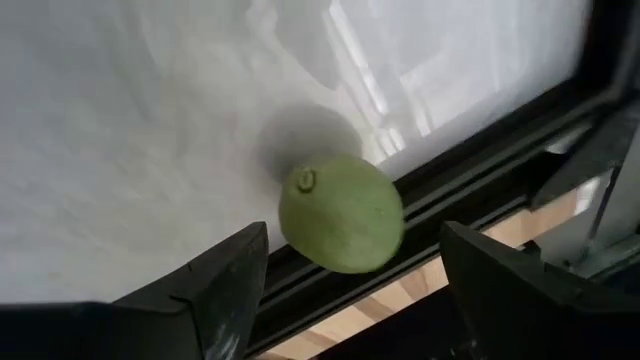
**Question:** How far off is the small green lime-like fruit from whoever took this picture?
**Answer:** 12.1 centimeters

**Question:** To pick up the small green lime-like fruit, how wide is it across?
**Answer:** 5.1 centimeters

**Question:** Distance, the dark rail @ [470, 165] to the small green lime-like fruit @ [340, 212]?
**Answer:** 10.4 centimeters

